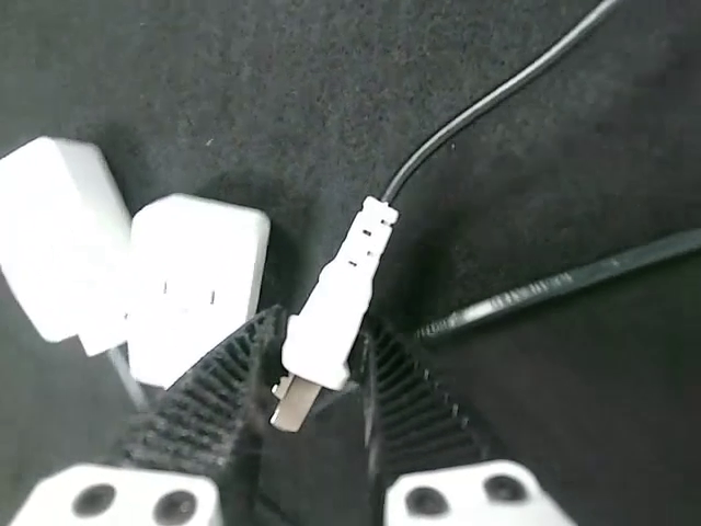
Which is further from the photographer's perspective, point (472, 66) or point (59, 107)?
point (59, 107)

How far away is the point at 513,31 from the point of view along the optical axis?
116 millimetres

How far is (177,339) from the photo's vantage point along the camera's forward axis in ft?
0.42

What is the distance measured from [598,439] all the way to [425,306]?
0.188 ft

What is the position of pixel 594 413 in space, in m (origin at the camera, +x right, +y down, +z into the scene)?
(0.065, 0.041, 0.130)

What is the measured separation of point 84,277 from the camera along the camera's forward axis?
13.0 cm

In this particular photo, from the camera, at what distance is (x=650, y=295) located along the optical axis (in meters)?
0.12

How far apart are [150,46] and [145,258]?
0.06 meters

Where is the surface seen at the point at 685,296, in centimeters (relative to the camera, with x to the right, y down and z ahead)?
(8.3, 1.0, 12.1)

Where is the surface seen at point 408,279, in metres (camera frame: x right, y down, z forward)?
(0.017, 0.007, 0.132)

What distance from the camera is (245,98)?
130mm

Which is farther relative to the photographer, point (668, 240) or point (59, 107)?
point (59, 107)

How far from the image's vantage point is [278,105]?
12.9 cm

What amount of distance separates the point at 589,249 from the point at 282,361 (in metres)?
0.08

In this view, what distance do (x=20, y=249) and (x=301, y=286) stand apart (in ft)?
0.24

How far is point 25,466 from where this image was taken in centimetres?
16.9

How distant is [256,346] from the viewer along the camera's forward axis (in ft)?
0.36

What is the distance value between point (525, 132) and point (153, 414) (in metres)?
0.10

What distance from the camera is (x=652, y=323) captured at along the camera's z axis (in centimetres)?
12.3

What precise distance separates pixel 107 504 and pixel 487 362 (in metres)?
0.09
